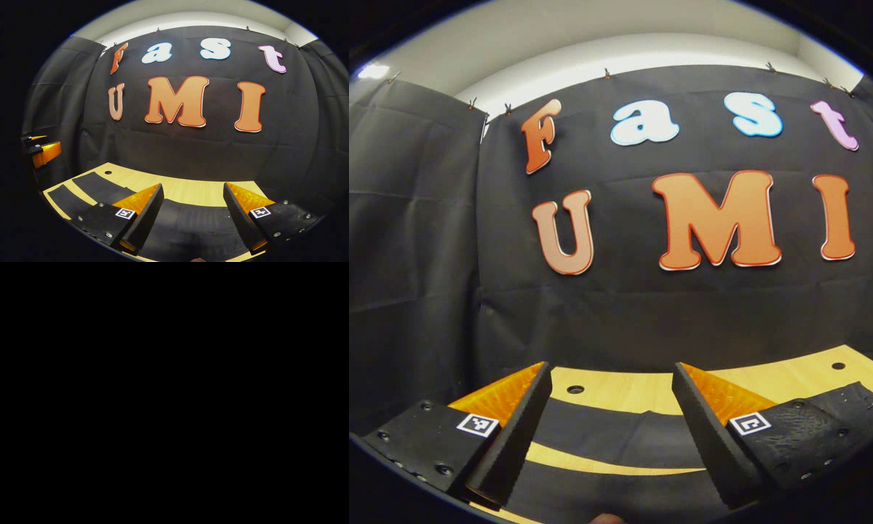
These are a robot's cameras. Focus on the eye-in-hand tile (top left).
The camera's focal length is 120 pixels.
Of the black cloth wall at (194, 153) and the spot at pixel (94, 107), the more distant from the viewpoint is the spot at pixel (94, 107).
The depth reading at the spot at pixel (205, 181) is 653 millimeters.
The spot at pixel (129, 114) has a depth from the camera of 757 millimeters.
